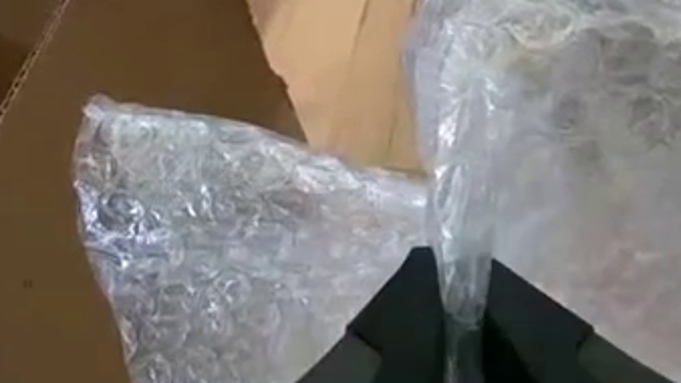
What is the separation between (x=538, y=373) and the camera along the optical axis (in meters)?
0.064

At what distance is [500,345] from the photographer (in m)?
0.075

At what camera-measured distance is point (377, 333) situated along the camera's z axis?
0.242 feet

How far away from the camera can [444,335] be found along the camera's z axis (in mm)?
81

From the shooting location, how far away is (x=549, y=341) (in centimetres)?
7.0

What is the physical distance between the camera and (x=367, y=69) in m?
0.586

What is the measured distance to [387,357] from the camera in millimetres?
68
